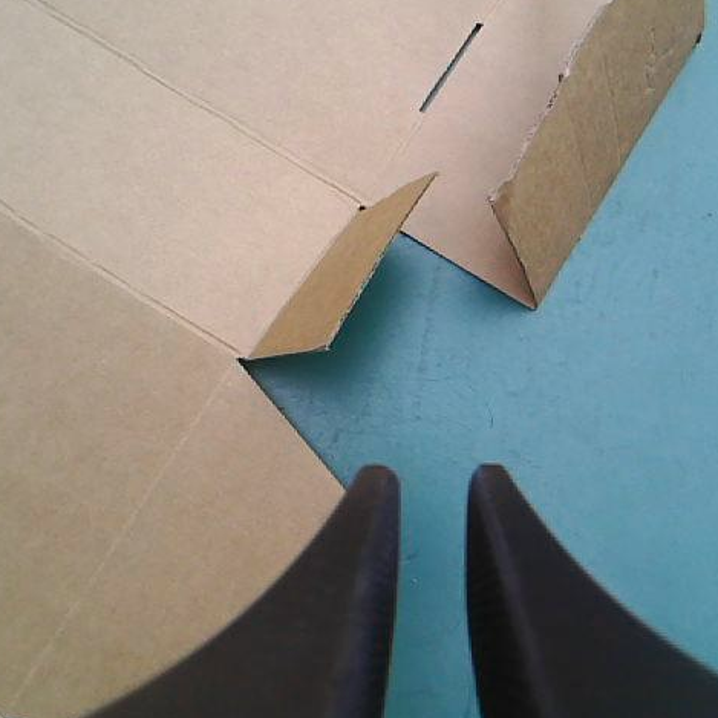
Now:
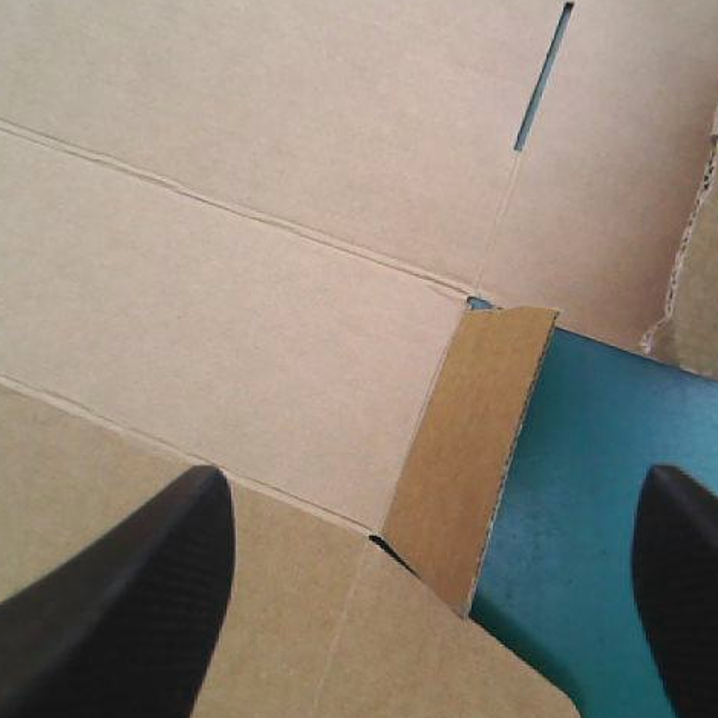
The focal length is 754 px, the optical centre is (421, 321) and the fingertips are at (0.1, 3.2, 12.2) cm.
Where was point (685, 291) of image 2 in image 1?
[523, 171]
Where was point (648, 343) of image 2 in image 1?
[493, 195]
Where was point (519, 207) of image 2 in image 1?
[414, 151]
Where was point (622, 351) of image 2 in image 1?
[467, 271]
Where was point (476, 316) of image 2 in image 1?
[364, 214]
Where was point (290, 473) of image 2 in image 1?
[182, 299]
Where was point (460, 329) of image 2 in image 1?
[349, 225]
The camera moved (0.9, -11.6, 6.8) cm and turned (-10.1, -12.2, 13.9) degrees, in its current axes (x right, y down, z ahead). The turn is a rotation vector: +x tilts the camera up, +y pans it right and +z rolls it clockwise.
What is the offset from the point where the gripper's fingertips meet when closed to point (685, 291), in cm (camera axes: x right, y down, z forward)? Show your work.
Same point in image 1: (523, 171)
Lens distortion: small
With the camera's turn undone = (523, 171) rotated by (10.1, 12.2, -13.9) degrees = (642, -28)
Shift in y = -28 - 291 = -319 px
Pixels from centre = -28 - 321 = -349 px
Depth = (focal length · move down - pixels from centre · move ahead) / shift = (754 · (-11.6) - (-349) · 6.8) / (-319) = (-8746.4 - (-2373.2)) / (-319) = -6373.2 / (-319) = 20.0 cm
Right of the camera = (x - centre x) · depth / focal length = (685 - 421) · 20.0 / 754 = 7.0 cm
Down from the camera = (y - centre y) · depth / focal length = (291 - 321) · 20.0 / 754 = -0.8 cm
From the fingertips = (right, down, depth) - fingertips = (7.0, -0.8, 20.0) - (0.1, 3.2, 12.2) = (6.9, -4.0, 7.8) cm
Between the fingers? no
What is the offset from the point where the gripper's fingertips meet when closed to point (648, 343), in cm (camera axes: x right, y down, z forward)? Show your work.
Same point in image 1: (493, 195)
Lens distortion: small
With the camera's turn undone = (493, 195) rotated by (10.1, 12.2, -13.9) degrees = (614, 9)
Shift in y = 9 - 343 = -334 px
Pixels from centre = 9 - 321 = -312 px
Depth = (focal length · move down - pixels from centre · move ahead) / shift = (754 · (-11.6) - (-312) · 6.8) / (-334) = (-8746.4 - (-2121.6)) / (-334) = -6624.8 / (-334) = 19.8 cm
Right of the camera = (x - centre x) · depth / focal length = (648 - 421) · 19.8 / 754 = 6.0 cm
Down from the camera = (y - centre y) · depth / focal length = (343 - 321) · 19.8 / 754 = 0.6 cm
From the fingertips = (right, down, depth) - fingertips = (6.0, 0.6, 19.8) - (0.1, 3.2, 12.2) = (5.9, -2.6, 7.6) cm
Between the fingers? no
